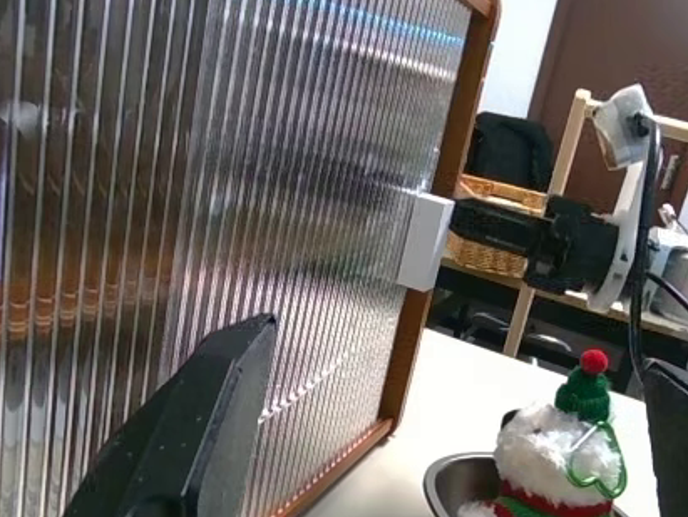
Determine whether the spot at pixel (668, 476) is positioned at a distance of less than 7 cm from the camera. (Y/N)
N.
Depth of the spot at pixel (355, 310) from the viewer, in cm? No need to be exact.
Around 37 cm.
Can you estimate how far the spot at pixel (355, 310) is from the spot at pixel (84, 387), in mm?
Around 191 mm.
